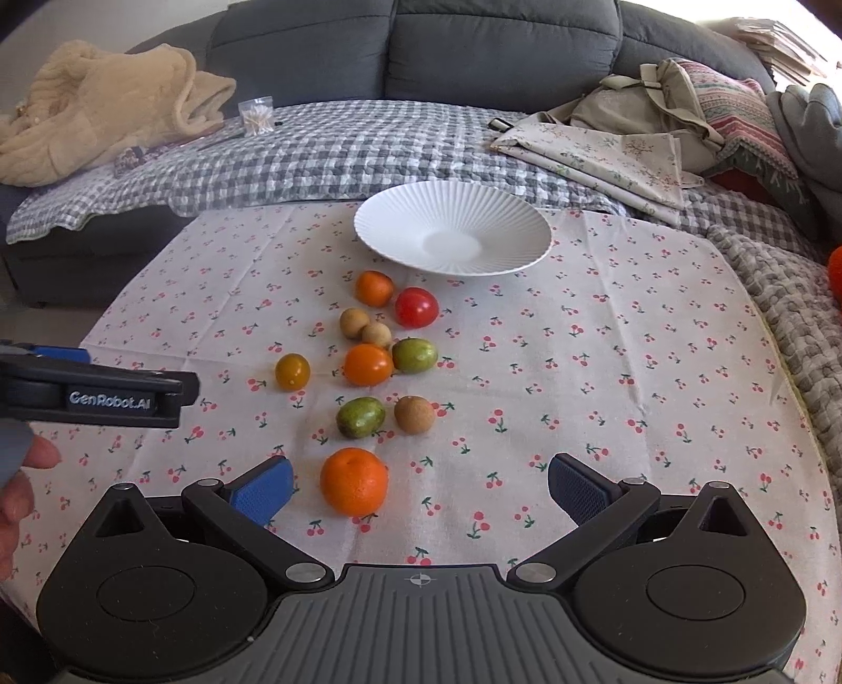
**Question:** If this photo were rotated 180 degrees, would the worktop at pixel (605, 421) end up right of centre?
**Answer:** no

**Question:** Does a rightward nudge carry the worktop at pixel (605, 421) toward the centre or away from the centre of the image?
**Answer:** away from the centre

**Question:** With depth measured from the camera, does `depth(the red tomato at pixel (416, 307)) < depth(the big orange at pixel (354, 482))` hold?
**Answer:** no

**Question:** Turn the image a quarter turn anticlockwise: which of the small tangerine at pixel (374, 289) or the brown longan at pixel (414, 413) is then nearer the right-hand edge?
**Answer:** the brown longan

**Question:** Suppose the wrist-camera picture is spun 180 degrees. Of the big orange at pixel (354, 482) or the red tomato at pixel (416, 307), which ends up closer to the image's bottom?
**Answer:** the red tomato

